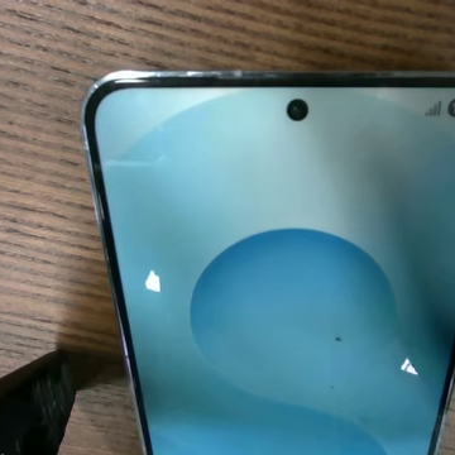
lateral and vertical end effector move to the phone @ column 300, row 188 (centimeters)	right: 0.6, up: 4.6
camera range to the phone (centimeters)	7.3
